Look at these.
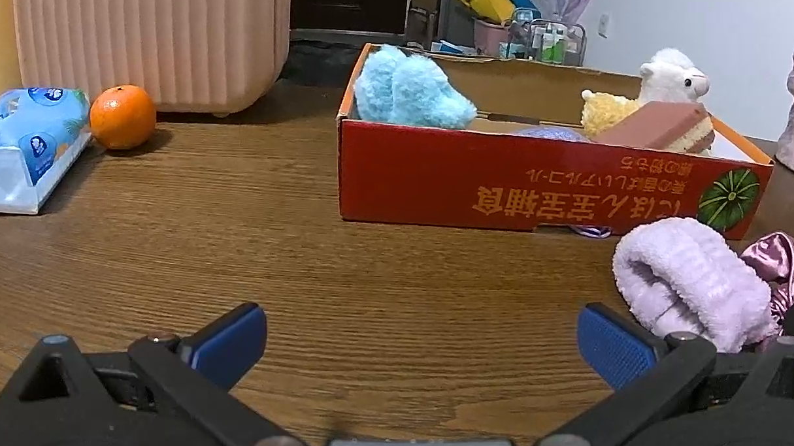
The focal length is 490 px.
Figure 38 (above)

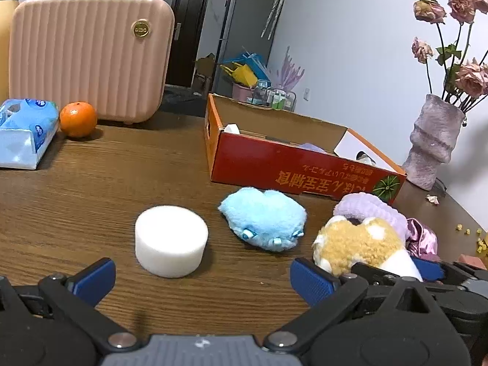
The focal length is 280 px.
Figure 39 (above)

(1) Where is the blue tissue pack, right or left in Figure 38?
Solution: Left.
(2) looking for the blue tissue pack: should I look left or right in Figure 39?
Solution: Left.
